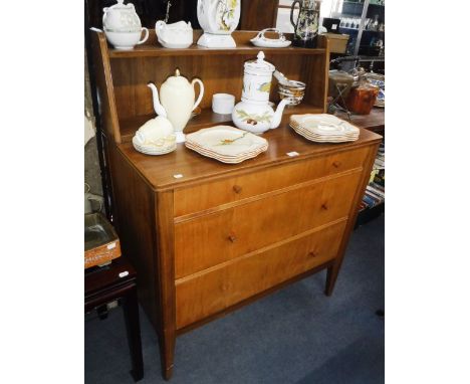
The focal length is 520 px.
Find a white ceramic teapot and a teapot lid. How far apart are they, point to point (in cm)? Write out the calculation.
White ceramic teapot: at (257, 99), depth: about 165.5 cm
Teapot lid: at (259, 64), depth: about 161.8 cm
Offset in the image plane: about 10.1 cm
Depth offset = 165.5 - 161.8 = 3.7 cm
Total distance = sqrt(offset in the image plane^2 + depth offset^2) = sqrt(10.1^2 + 3.7^2) = 10.8 cm
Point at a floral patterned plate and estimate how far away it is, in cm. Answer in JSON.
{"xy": [226, 143], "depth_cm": 154.0}
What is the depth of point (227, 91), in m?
1.852
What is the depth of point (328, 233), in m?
1.899
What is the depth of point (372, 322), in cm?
205.3
